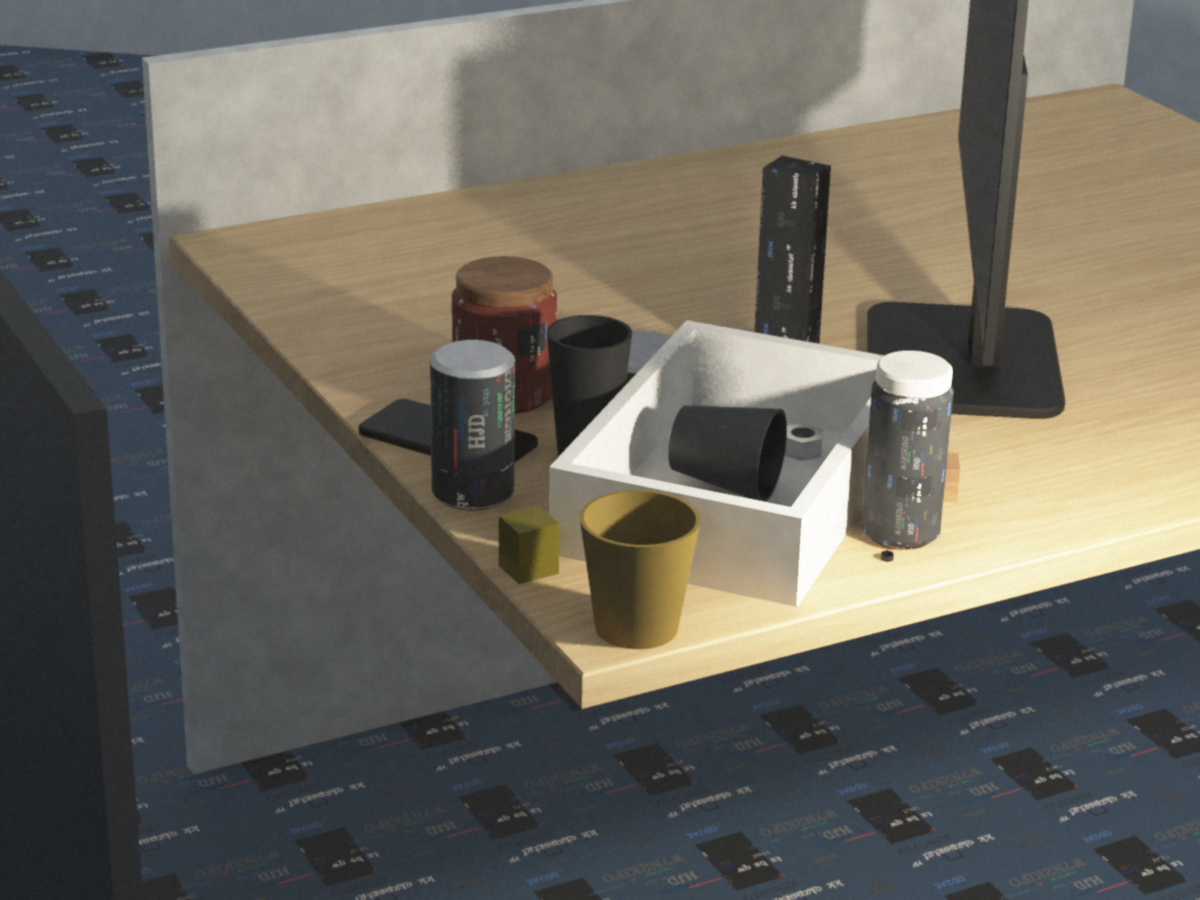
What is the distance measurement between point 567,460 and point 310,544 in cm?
86.8

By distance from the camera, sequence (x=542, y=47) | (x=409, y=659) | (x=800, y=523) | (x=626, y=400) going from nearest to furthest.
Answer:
(x=800, y=523) < (x=626, y=400) < (x=542, y=47) < (x=409, y=659)

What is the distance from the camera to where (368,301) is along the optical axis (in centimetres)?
237.9

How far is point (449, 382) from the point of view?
1.963 m

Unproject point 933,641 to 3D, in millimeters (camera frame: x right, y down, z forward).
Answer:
(404, 232, 3081)

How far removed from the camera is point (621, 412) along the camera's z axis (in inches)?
79.27

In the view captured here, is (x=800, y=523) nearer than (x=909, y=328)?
Yes

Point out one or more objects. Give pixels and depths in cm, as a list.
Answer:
- nut (803, 441): 209.0 cm
- can (472, 424): 197.4 cm

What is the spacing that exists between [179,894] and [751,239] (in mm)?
885

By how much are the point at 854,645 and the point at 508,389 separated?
1.188m

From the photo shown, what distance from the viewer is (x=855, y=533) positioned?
199.2 centimetres

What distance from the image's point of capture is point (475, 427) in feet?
6.482

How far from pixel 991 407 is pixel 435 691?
3.105 feet

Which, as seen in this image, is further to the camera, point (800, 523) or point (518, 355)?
point (518, 355)

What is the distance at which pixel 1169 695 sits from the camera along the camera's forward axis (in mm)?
2982

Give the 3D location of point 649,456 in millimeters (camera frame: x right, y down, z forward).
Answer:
(41, 5, 2098)

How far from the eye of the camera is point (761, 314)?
2.217 metres

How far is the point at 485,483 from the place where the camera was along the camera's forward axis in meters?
2.000
